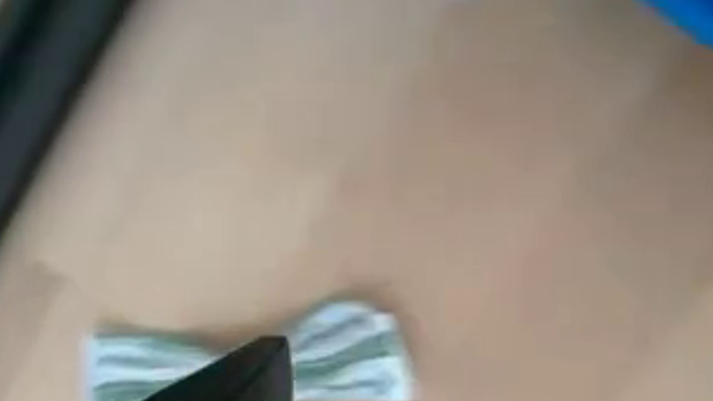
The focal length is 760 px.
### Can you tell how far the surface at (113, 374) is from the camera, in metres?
It's about 0.210 m away.

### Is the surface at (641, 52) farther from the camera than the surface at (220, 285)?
no

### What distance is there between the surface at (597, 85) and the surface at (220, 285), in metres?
I'd say 0.109 m.

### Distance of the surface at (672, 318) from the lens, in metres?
Depth: 0.192 m.

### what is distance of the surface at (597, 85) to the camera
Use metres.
The surface at (597, 85) sits about 0.178 m away.

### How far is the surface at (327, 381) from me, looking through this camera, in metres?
That's 0.201 m.

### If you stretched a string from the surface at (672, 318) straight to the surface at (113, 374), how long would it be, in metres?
~0.151 m

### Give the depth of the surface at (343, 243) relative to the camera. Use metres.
0.196 m from the camera.

